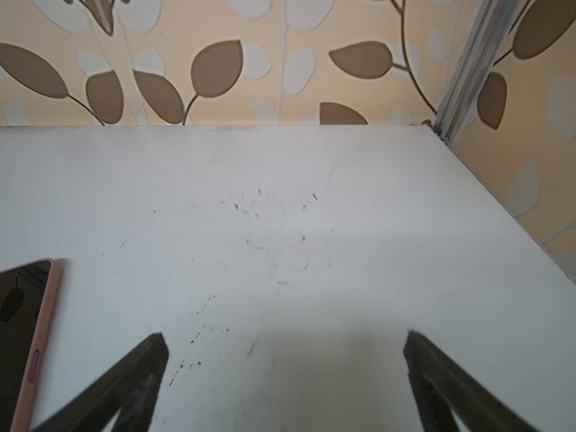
The surface at [440, 108] and the surface at [368, 161]: which of them is farther from the lens?
=> The surface at [440, 108].
Give the depth of the surface at [377, 382] relative to the camera.
=> Around 170mm.
Nearer to camera: the surface at [436, 291], or the surface at [160, 348]?
=> The surface at [160, 348].
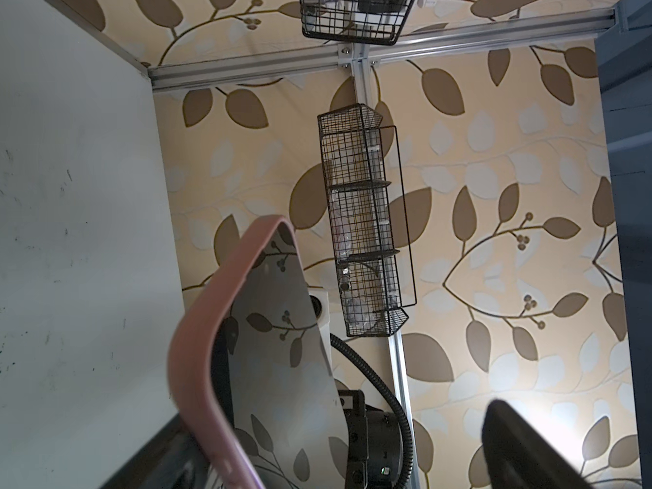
The surface at [125, 365] and the surface at [597, 461]: which of them is farther from the lens?
=> The surface at [597, 461].
Give the depth of the surface at [172, 59] relative to the camera.
=> Around 635mm.
Nearer to camera: the surface at [327, 14], or the surface at [553, 18]?
=> The surface at [327, 14].
